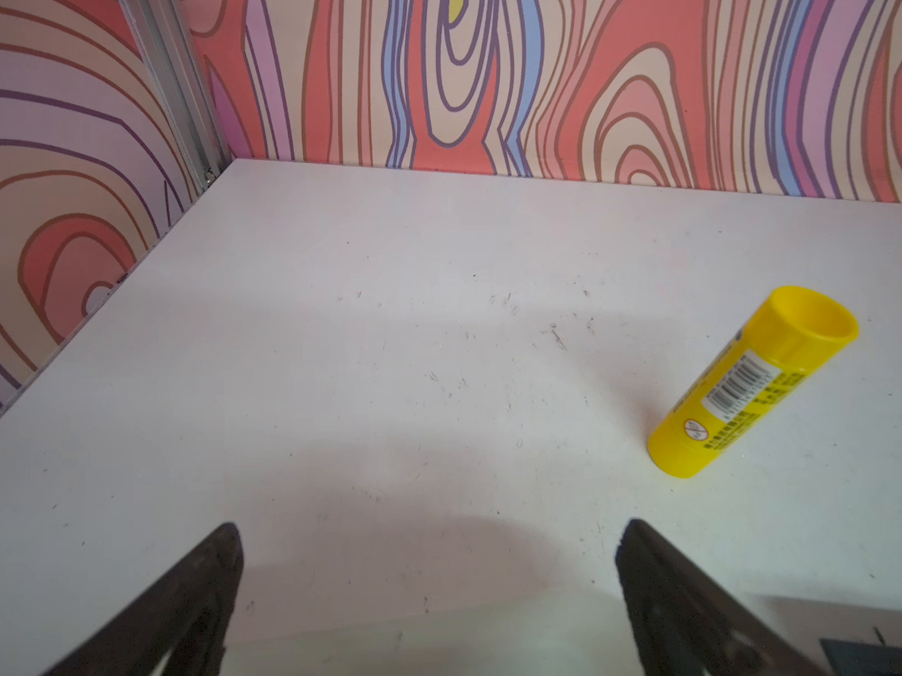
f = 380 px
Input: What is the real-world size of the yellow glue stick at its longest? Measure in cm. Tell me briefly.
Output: About 9.5 cm, I think.
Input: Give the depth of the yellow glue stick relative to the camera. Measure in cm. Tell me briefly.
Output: Maybe 12.8 cm.
